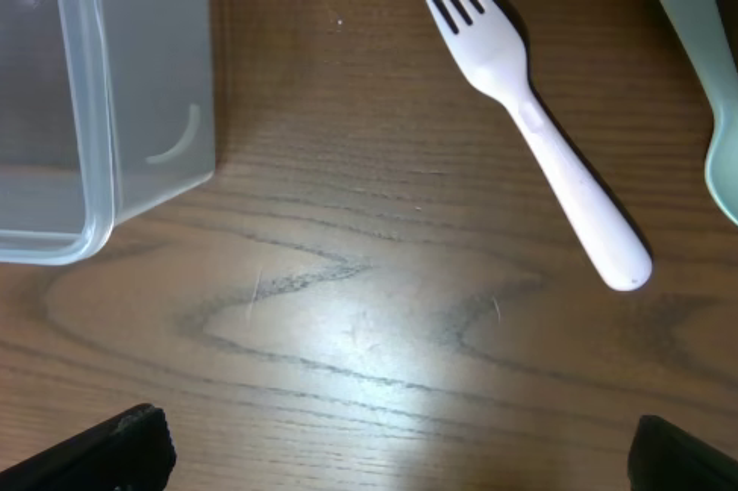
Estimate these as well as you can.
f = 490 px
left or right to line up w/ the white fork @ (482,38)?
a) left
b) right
b
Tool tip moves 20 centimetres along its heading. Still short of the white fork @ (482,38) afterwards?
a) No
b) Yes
a
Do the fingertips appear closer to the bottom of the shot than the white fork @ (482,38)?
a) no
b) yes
b
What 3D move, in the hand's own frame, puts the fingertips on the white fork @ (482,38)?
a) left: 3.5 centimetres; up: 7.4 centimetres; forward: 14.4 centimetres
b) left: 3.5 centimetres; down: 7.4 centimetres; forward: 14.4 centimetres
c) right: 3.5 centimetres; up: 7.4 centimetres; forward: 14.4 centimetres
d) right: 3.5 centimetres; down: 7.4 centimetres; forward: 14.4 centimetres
c
